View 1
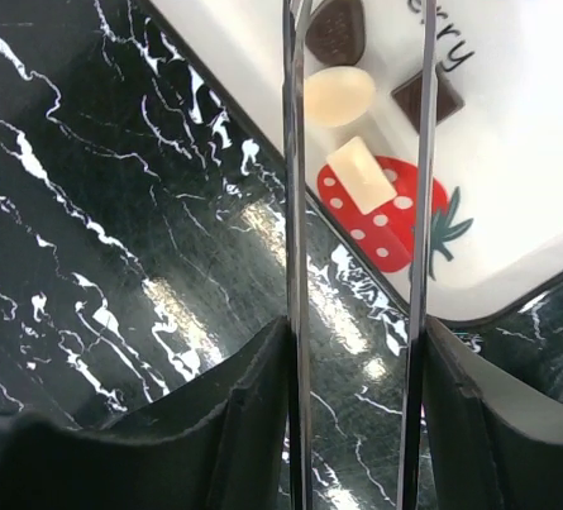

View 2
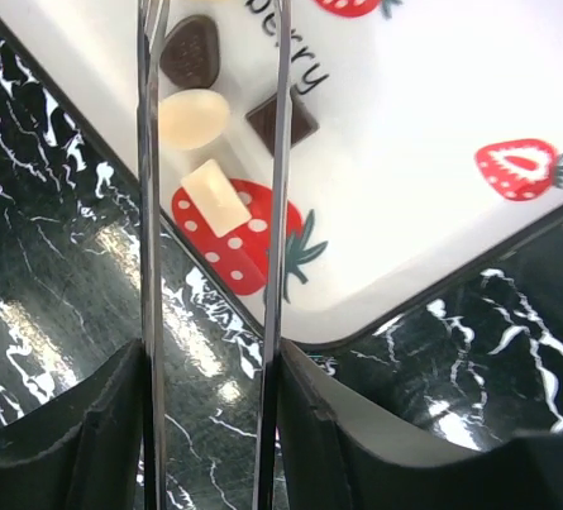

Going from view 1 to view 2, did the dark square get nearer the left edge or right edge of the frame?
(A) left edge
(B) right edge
A
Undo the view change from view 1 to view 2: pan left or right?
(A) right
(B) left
B
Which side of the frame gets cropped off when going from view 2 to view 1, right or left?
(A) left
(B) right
B
